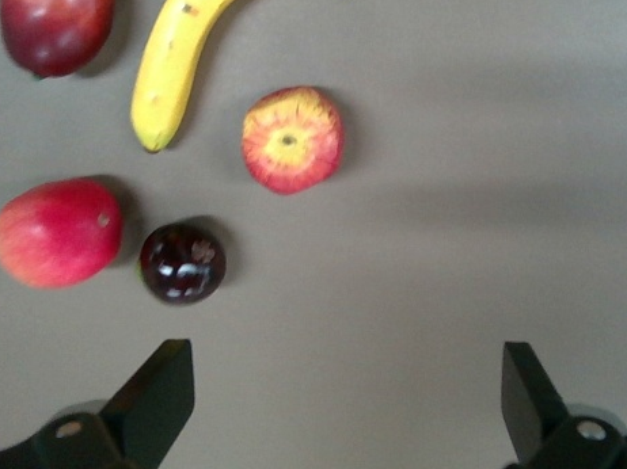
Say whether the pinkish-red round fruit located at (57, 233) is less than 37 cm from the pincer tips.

yep

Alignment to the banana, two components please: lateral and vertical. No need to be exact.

11 cm left / 15 cm up

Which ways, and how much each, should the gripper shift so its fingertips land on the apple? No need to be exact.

5 cm left / 7 cm up / 18 cm forward

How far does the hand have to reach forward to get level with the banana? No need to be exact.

19 cm

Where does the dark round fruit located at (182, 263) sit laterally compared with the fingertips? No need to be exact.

13 cm left

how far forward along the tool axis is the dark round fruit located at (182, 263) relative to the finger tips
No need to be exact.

20 cm

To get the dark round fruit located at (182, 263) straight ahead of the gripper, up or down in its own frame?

down

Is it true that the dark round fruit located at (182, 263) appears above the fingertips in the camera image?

yep

